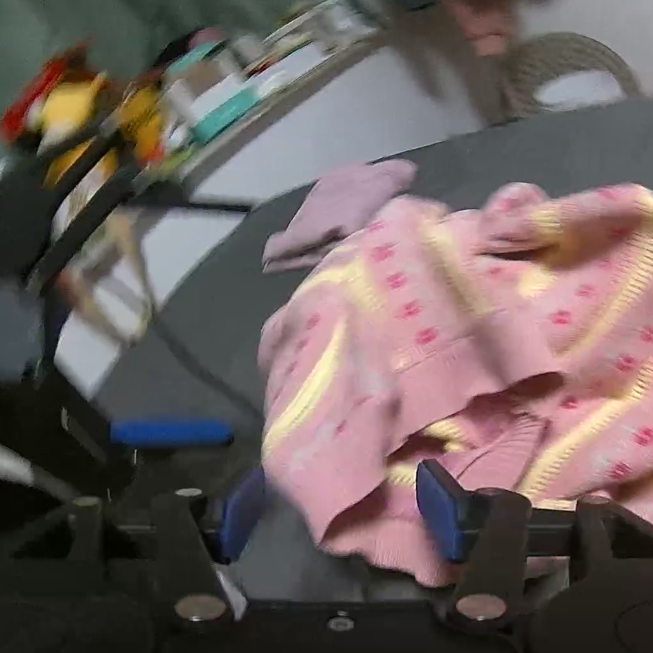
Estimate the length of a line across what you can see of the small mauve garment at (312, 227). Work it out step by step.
Physical size ≈ 20.2 cm
Edges: (263, 269), (393, 158)
Size in the image = √((393 - 263)² + (269 - 158)²) = 171 px
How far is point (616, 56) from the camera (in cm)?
110.8
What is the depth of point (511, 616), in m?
0.05
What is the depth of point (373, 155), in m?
1.12
